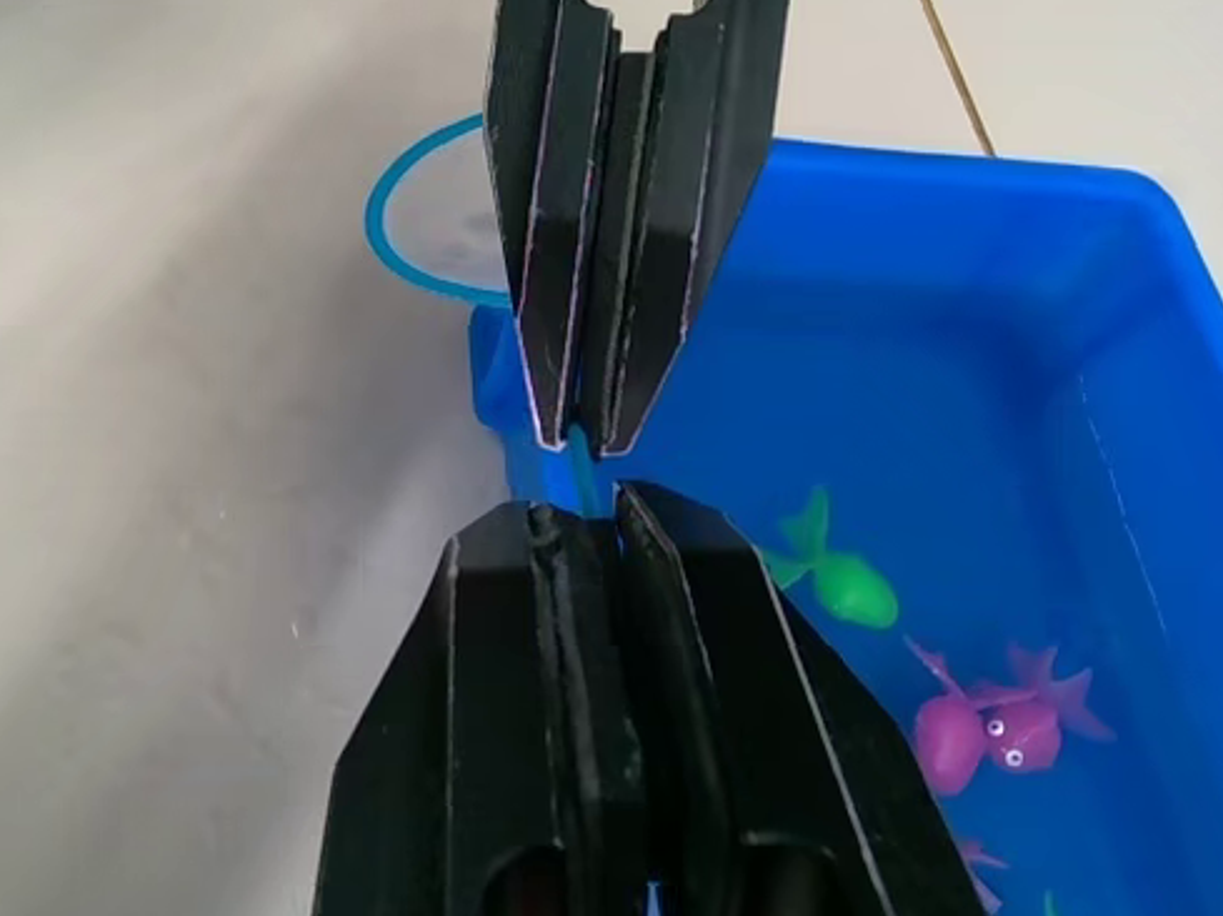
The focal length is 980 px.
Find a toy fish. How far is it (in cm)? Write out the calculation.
Pixel: (849, 584)
Edges: (788, 518), (859, 624)
Apparent span = sqrt((859 - 788)**2 + (624 - 518)**2) = 128 px
Real span ~ 3.2 cm
Depth = focal length * real span / apparent span = 980 * 3.2 / 128 = 24.5 cm
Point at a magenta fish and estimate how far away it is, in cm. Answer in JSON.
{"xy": [1014, 727], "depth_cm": 23.5}
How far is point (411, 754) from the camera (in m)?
0.063
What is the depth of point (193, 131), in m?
0.308
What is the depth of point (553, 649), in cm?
6.7
